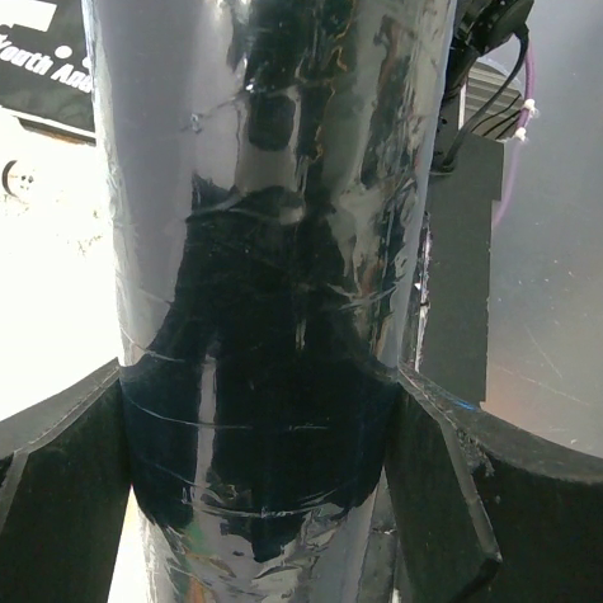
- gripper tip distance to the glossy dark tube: 88 mm
